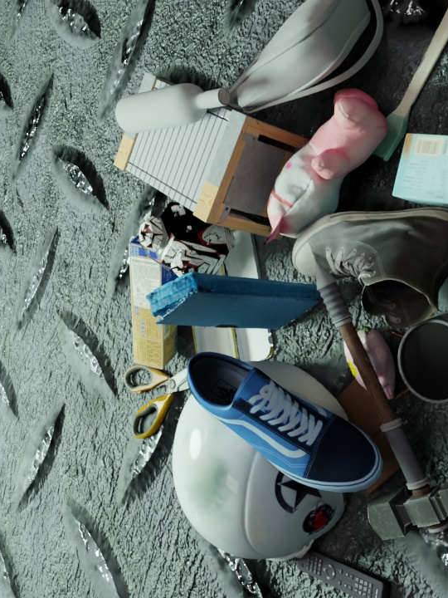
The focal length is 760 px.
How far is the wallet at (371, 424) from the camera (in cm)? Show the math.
Opposite edges: (352, 379), (383, 483)
Physical size ≈ 13.2 cm
Size in pixels = √((383 − 352)² + (483 − 379)²) = 109 px
Depth = focal length × physical size / size in pixels = 760 × 13.2 / 109 = 92.0 cm
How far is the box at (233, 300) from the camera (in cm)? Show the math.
Opposite edges: (148, 295), (319, 303)
Physical size ≈ 21.5 cm
Size in pixels = √((319 − 148)² + (303 − 295)²) = 171 px
Depth = focal length × physical size / size in pixels = 760 × 21.5 / 171 = 95.6 cm
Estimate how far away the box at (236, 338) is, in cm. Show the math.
Opposite edges: (235, 230), (254, 361)
Physical size ≈ 19.3 cm
Size in pixels = √((254 − 235)² + (361 − 230)²) = 132 px
Depth = focal length × physical size / size in pixels = 760 × 19.3 / 132 = 111.1 cm
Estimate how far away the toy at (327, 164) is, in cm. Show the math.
Opposite edges: (368, 94), (269, 240)
Physical size ≈ 22.2 cm
Size in pixels = √((368 − 269)² + (240 − 94)²) = 176 px
Depth = focal length × physical size / size in pixels = 760 × 22.2 / 176 = 95.9 cm
